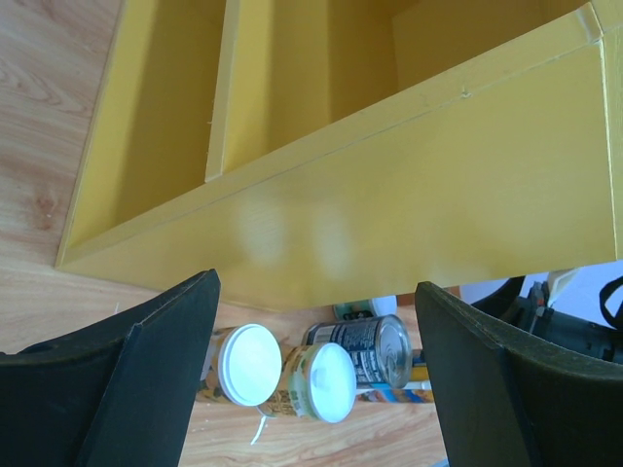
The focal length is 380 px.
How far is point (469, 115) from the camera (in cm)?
11.9
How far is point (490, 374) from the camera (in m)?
0.083
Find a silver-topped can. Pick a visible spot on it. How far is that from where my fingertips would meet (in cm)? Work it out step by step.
Where the fingertips would meet: at (315, 284), depth ≈ 14.9 cm
Silver-topped can: at (377, 342), depth ≈ 42.1 cm
Forward = object depth - fingertip depth = 42.1 - 14.9 = 27.2 cm
Right of the fingertips ≈ 6.7 cm
Down from the fingertips ≈ 9.9 cm
Total distance = √(forward² + right² + down²) = √(27.2² + 6.7² + 9.9²) = 29.7 cm
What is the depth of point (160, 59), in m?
0.390
